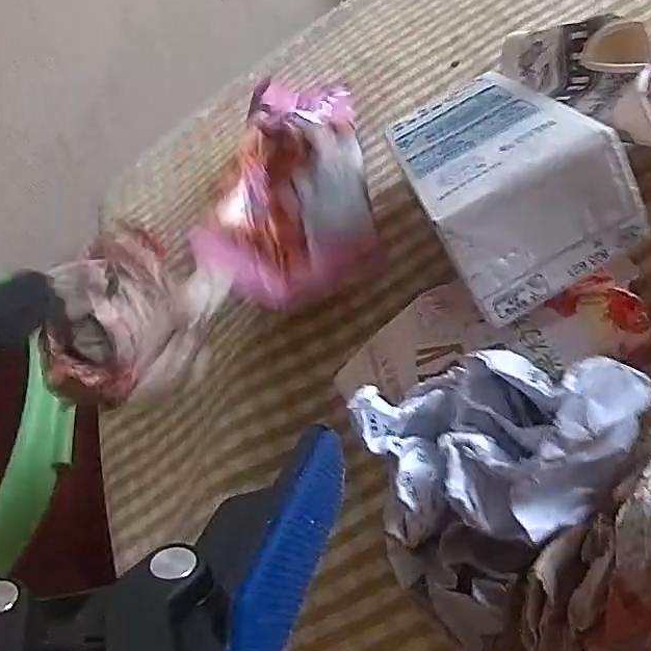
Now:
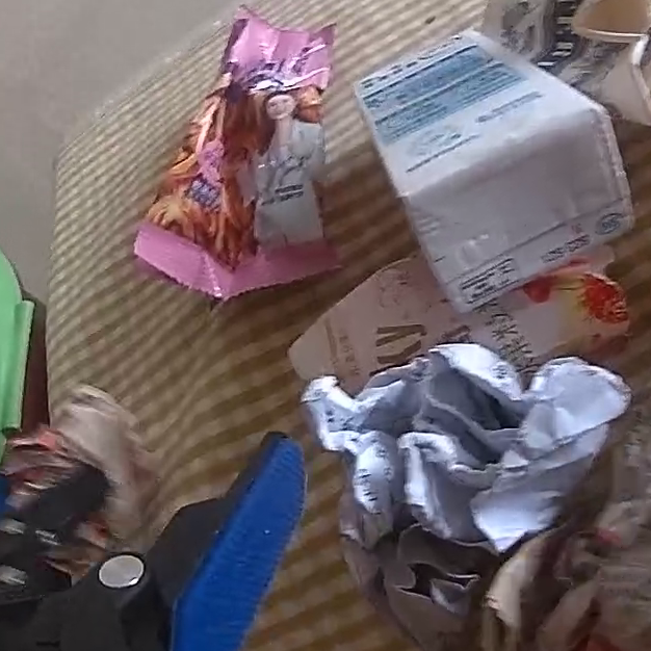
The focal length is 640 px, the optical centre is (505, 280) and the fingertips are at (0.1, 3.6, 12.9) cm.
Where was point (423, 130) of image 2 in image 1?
[451, 163]
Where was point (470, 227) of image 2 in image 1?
[499, 246]
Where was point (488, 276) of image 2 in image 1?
[518, 291]
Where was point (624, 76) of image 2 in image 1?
[632, 103]
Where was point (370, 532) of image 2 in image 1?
[413, 531]
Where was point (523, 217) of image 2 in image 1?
[547, 234]
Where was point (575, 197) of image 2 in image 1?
[593, 212]
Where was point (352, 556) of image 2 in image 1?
[396, 559]
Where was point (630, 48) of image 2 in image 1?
[637, 76]
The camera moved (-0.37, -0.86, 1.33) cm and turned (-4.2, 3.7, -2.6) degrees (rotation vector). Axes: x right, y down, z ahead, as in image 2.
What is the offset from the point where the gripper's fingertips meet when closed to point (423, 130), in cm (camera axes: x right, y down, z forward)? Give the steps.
Same point in image 1: (451, 163)
Lens distortion: too large to triangulate
Depth by eye ≈ 16.2 cm
Right of the camera = (x - centre x) * depth / focal length = (423 - 505) * 16.2 / 640 = -2.1 cm
Down from the camera = (y - centre y) * depth / focal length = (130 - 280) * 16.2 / 640 = -3.8 cm
From the fingertips = (right, down, depth) - fingertips = (-2.1, -3.8, 16.2) - (0.1, 3.6, 12.9) = (-2.2, -7.4, 3.3) cm
Would closing now pinch that exact spot? no
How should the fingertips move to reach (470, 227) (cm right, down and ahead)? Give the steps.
Same point in image 1: (499, 246)
Lens distortion: small
With the camera's turn undone = (499, 246) rotated by (4.2, -3.7, 2.6) degrees = (460, 197)
Disparity in y = 197 - 227 = -30 px
Pixels from centre = 197 - 280 = -83 px
Depth = (focal length * move down - pixels from centre * move ahead) / disparity = (640 * (-0.86) - (-83) * 1.33) / (-30) = (-550.4 - (-110.39)) / (-30) = -440.01 / (-30) = 14.7 cm
Right of the camera = (x - centre x) * depth / focal length = (470 - 505) * 14.7 / 640 = -0.8 cm
Down from the camera = (y - centre y) * depth / focal length = (227 - 280) * 14.7 / 640 = -1.2 cm
From the fingertips = (right, down, depth) - fingertips = (-0.8, -1.2, 14.7) - (0.1, 3.6, 12.9) = (-0.9, -4.8, 1.8) cm
Would closing now pinch that exact spot? no
